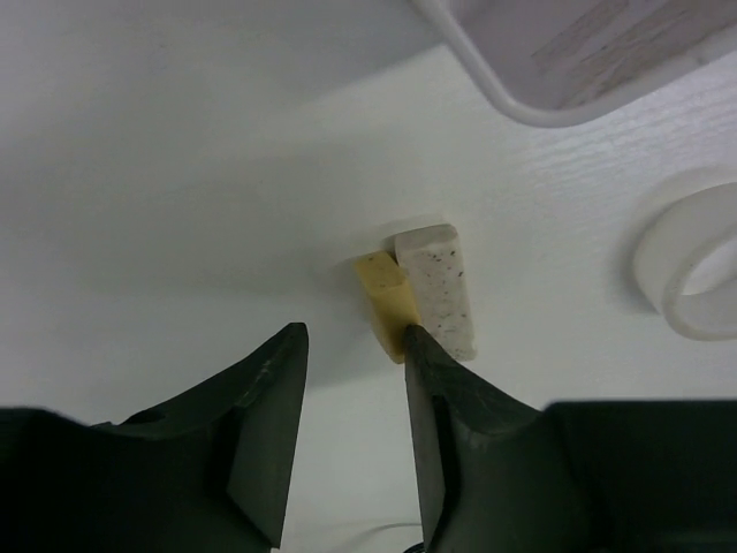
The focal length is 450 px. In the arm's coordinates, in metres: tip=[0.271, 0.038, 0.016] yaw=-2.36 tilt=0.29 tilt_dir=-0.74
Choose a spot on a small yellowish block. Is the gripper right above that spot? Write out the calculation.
Small yellowish block: at (382, 277)
Where the gripper would land: (356, 297)
Offset right in the image: about 0.010 m
Offset up in the image: about 0.018 m
Image right, in the arm's axes = (cos(yaw), sin(yaw)) = (cos(-2.36), sin(-2.36)) = (-0.710, -0.704)
Image up, in the arm's axes = (-sin(yaw), cos(yaw)) = (0.704, -0.710)
Move = offset right * image right + offset up * image up = 0.010 * (-0.710, -0.704) + 0.018 * (0.704, -0.710) = (0.006, -0.020) m
New position = tip + move = (0.271, 0.038) + (0.006, -0.020) = (0.277, 0.018) m
Length of the move = sqrt(0.006^2 + (-0.020)^2) = 0.021 m
Lined up (within 0.02 m)? 0.021 >= 0.02, so no
